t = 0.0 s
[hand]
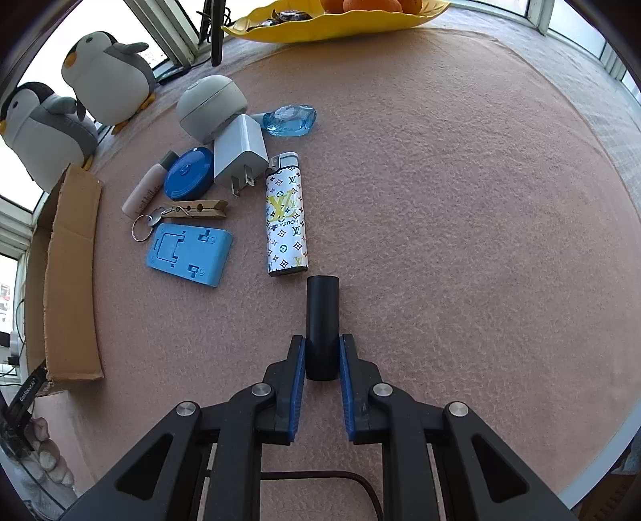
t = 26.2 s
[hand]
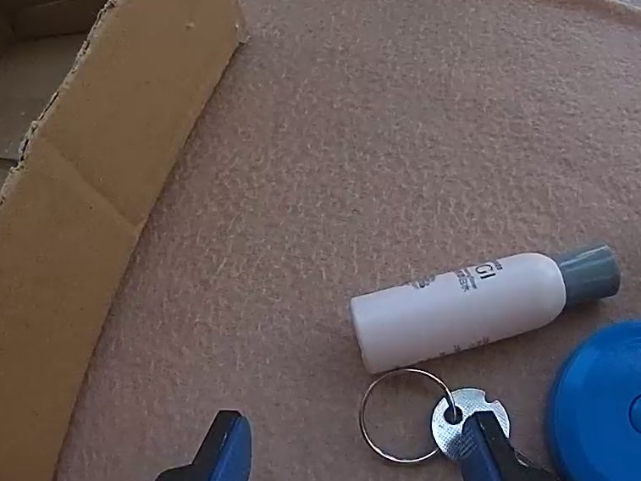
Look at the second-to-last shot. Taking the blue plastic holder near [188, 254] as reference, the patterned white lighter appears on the right side in the photo.
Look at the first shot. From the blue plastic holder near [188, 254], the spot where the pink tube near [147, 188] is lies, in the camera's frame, 0.064 meters left, 0.063 meters up and 0.018 meters forward.
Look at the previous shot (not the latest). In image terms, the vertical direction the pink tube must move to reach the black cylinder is down.
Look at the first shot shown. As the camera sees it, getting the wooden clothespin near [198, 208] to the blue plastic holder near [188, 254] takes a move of 0.005 meters left, 0.032 meters down and 0.003 meters back.
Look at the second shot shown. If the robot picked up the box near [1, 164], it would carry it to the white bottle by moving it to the right in the frame.
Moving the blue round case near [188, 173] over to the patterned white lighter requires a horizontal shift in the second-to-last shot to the right.
